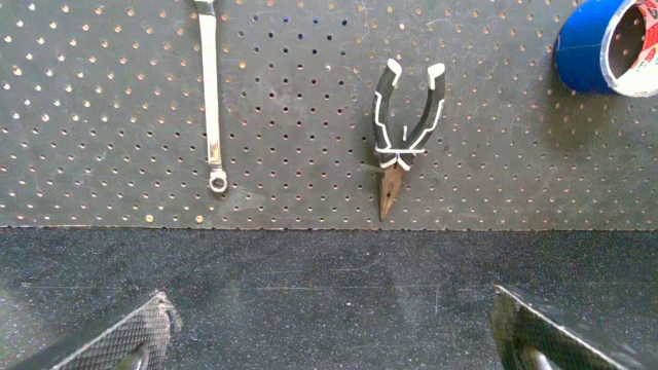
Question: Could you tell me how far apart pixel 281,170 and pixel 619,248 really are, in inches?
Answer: Roughly 15.0in

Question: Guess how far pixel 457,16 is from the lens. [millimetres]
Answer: Roughly 293mm

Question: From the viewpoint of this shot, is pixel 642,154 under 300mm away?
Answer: Nope

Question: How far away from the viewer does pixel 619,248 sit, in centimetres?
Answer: Roughly 36.6cm

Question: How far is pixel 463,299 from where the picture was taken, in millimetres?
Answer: Roughly 293mm

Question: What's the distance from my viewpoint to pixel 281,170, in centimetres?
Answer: Roughly 33.9cm

